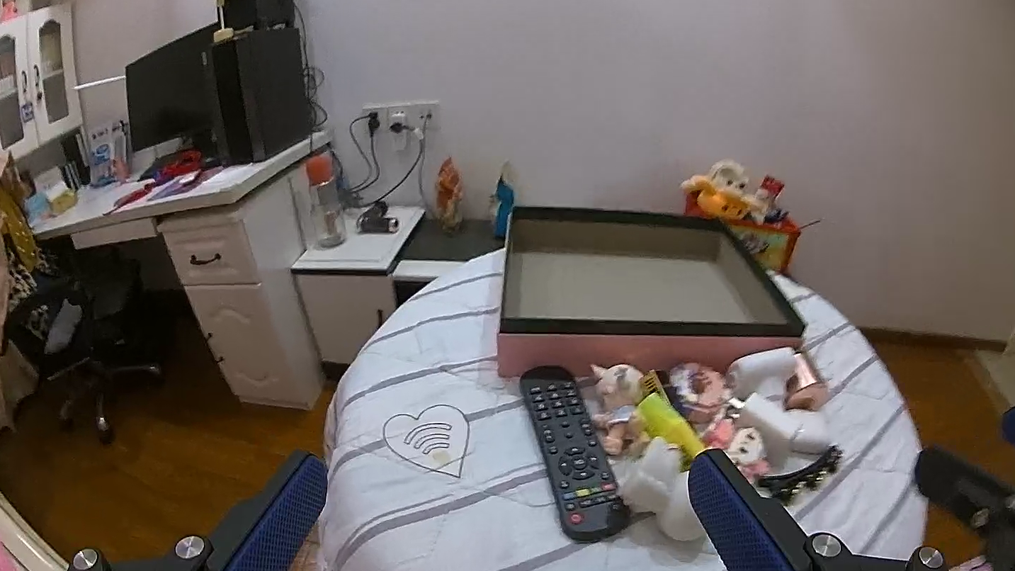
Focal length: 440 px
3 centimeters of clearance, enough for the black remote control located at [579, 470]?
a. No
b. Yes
a. No
